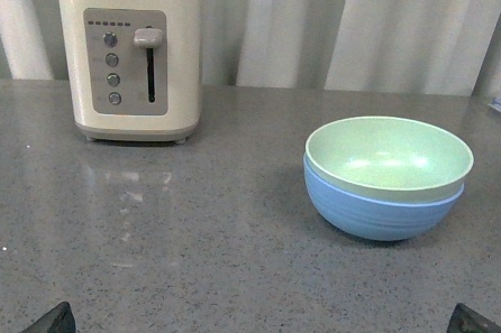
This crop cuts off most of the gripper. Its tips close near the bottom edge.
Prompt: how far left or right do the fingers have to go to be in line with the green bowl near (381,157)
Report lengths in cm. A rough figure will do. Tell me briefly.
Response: About 16 cm to the right, I think.

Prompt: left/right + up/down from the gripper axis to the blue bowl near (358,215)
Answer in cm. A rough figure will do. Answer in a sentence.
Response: You'd move 11 cm to the right and 10 cm down.

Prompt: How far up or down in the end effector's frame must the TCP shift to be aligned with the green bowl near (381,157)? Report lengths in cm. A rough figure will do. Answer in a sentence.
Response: The gripper should go 9 cm down.

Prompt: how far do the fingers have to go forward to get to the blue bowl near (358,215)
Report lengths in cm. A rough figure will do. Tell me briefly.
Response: Around 23 cm forward.

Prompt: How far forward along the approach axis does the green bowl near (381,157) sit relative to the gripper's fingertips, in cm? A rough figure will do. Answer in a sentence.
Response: That'd be 34 cm.

